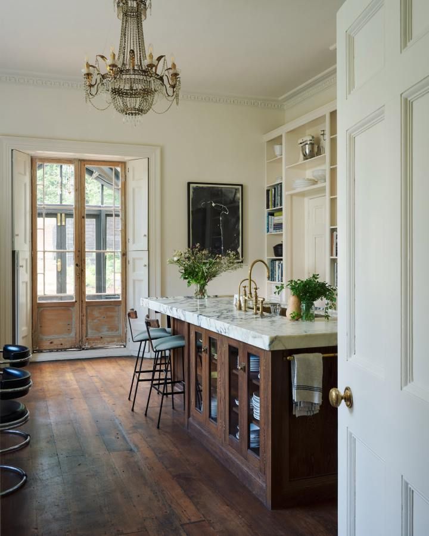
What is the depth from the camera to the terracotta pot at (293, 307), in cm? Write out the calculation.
Opposite edges: (296, 295), (292, 320)
Real span across the view ≈ 16.4 cm
Apparent span = √((296 - 292)² + (320 - 295)²) = 25 px
Focal length ≈ 510 px
Distance from the camera = focal length · real span / apparent span = 510 · 16.4 / 25 = 334.6 cm
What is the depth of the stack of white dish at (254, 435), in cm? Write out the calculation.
Opposite edges: (253, 423), (253, 448)
Real span across the view ≈ 14.6 cm
Apparent span = 448 - 423 = 25 px
Distance from the camera = focal length · real span / apparent span = 510 · 14.6 / 25 = 297.8 cm
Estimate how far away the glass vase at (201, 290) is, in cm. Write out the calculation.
Opposite edges: (200, 283), (200, 299)
Real span across the view ≈ 14.9 cm
Apparent span = 299 - 283 = 16 px
Distance from the camera = focal length · real span / apparent span = 510 · 14.9 / 16 = 474.9 cm
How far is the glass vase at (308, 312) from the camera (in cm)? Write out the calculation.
Opposite edges: (307, 301), (307, 321)
Real span across the view ≈ 12.7 cm
Apparent span = 321 - 301 = 20 px
Distance from the camera = focal length · real span / apparent span = 510 · 12.7 / 20 = 323.9 cm
